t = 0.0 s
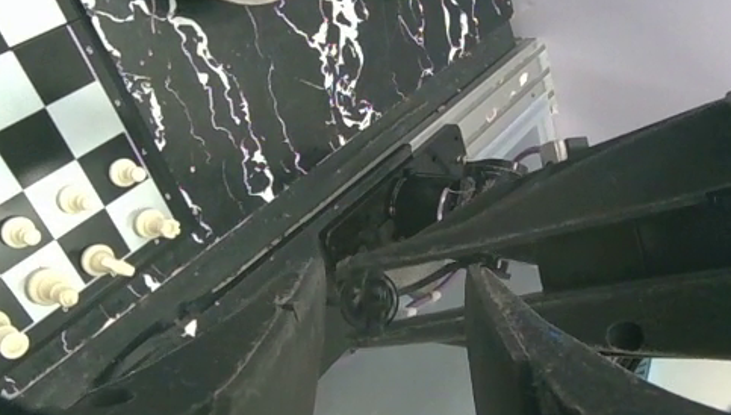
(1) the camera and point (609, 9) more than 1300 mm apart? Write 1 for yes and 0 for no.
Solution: 0
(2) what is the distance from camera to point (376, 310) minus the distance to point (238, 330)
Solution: 94 mm
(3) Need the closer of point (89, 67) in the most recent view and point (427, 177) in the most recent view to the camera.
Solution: point (89, 67) in the most recent view
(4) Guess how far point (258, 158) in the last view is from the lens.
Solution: 474 mm
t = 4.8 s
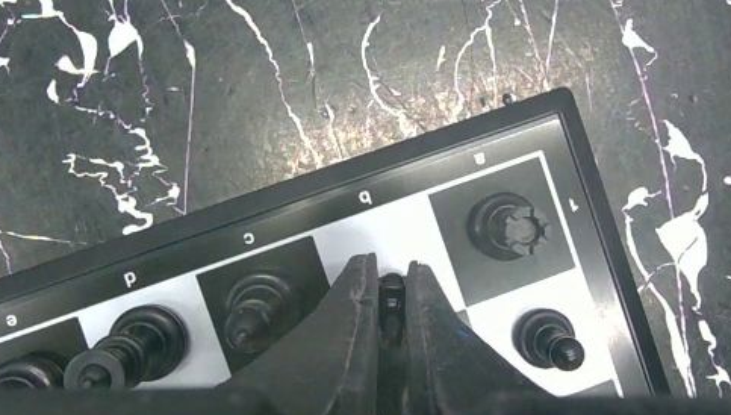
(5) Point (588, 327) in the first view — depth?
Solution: 179 mm
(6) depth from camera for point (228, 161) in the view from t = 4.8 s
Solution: 188 mm
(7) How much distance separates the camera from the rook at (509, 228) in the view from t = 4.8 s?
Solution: 168 mm
